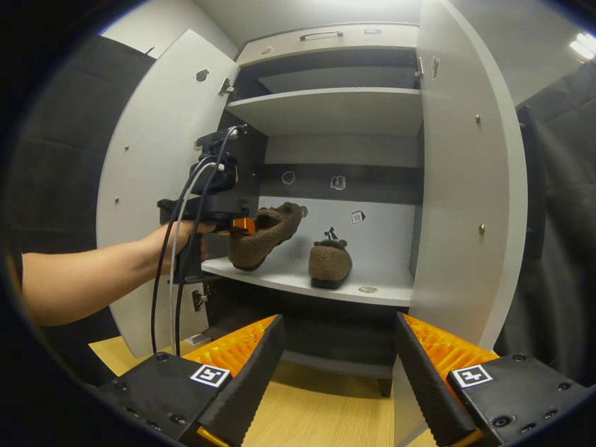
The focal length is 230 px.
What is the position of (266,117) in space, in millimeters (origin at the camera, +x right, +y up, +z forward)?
(-100, 325, 562)

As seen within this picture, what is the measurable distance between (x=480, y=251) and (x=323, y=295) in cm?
32.6

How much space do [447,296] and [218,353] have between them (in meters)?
0.193

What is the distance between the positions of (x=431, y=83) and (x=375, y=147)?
37.2 cm

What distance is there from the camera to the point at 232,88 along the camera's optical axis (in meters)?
0.473

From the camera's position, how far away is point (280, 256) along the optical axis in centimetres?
71.9

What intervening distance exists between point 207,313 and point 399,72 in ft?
2.825

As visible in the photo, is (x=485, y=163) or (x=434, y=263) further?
(x=434, y=263)

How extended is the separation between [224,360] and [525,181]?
192 mm

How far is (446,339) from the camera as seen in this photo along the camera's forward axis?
0.088 m

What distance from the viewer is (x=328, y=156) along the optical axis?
26.11 inches

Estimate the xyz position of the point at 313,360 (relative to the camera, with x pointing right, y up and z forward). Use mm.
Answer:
(17, -327, 401)

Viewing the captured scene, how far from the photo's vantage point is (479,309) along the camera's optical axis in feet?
0.325

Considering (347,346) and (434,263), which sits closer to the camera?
(434,263)

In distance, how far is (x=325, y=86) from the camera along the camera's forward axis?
1.898ft

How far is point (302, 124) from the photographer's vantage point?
0.591 metres

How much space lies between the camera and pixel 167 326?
368 mm

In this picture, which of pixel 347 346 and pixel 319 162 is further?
pixel 319 162

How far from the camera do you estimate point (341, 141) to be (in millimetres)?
646

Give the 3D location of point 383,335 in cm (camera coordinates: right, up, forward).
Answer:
(20.7, -33.2, 49.2)

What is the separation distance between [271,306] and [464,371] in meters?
0.680

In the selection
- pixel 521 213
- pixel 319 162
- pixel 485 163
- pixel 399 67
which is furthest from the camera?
pixel 319 162

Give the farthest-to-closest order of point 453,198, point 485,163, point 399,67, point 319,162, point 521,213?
point 319,162 > point 399,67 > point 453,198 > point 485,163 > point 521,213
